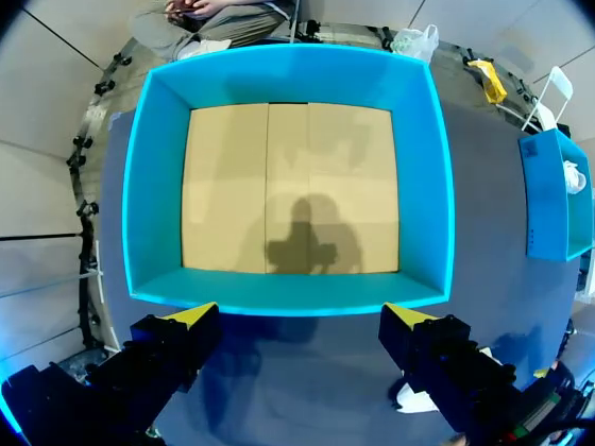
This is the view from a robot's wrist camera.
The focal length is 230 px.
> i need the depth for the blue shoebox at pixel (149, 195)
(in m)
0.252 m.
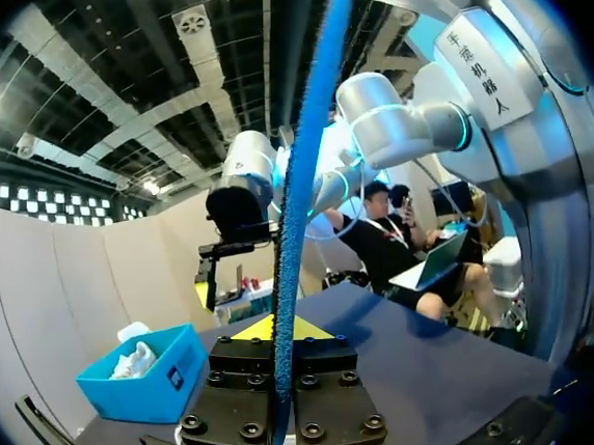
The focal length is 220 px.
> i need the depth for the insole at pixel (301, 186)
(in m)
0.060 m.
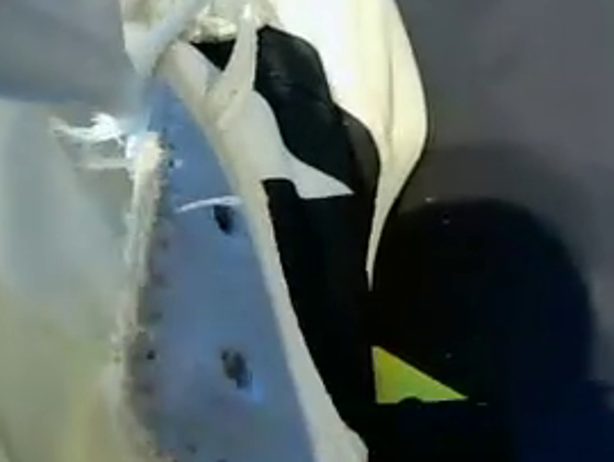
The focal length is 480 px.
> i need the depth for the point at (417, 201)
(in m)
0.140 m.
